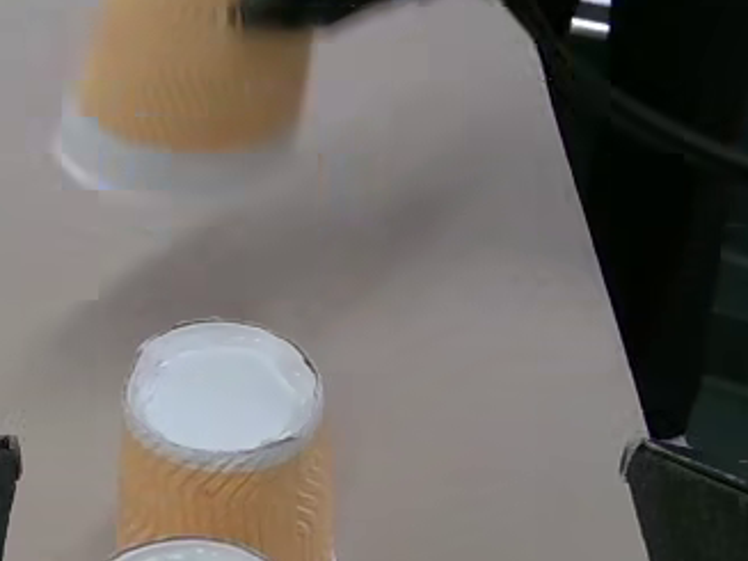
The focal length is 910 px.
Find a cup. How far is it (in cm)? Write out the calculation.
Position in the image: (227, 454)
Opposite edges: (122, 465), (330, 474)
Apparent size = √((330 - 122)² + (474 - 465)²) = 208 px
Physical size ≈ 5.2 cm
Depth = focal length × physical size / apparent size = 910 × 5.2 / 208 = 22.8 cm
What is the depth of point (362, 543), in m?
0.29
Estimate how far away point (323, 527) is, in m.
0.24
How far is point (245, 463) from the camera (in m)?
0.21
